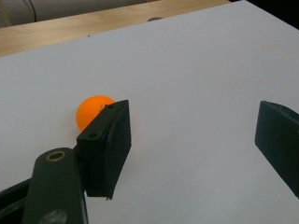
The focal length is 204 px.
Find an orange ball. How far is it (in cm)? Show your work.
Position in the image: (91, 110)
Edges: (76, 122), (104, 96)
Apparent size = √((104 - 76)² + (122 - 96)²) = 38 px
Physical size ≈ 3.2 cm
Depth = focal length · physical size / apparent size = 204 · 3.2 / 38 = 17.2 cm
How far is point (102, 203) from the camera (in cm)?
15.9
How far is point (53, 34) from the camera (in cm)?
31.9
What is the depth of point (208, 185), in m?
0.183
